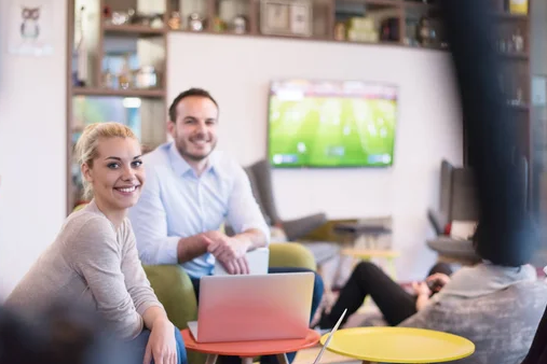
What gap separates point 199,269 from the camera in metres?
2.46

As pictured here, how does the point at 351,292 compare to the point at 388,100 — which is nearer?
the point at 351,292

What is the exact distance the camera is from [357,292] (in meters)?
2.88

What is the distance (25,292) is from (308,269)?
124 cm

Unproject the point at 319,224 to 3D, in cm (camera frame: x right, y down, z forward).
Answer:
(27, 25, 480)

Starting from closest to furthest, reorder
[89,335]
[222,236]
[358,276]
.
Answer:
[89,335]
[222,236]
[358,276]

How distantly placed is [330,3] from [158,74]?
119 centimetres

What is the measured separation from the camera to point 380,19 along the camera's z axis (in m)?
5.43

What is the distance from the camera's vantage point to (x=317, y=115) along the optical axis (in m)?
5.09

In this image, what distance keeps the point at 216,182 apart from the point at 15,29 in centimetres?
212

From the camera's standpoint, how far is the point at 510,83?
0.34m

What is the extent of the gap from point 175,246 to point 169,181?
0.72ft

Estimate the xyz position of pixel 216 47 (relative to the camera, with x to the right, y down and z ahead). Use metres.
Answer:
(-0.33, -0.78, 4.76)

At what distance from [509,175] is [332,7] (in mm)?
4861

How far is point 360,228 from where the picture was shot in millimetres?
4933

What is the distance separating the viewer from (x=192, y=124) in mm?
2416

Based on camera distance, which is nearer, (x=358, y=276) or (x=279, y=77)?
(x=358, y=276)

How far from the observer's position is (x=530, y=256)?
2.18 ft

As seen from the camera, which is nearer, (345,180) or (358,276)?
(358,276)

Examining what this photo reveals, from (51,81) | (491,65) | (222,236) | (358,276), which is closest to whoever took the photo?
(491,65)

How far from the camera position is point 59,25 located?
4.31m

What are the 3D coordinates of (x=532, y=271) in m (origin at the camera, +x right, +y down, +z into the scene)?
(0.79, 0.28, 2.54)

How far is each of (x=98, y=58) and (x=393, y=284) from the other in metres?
2.34
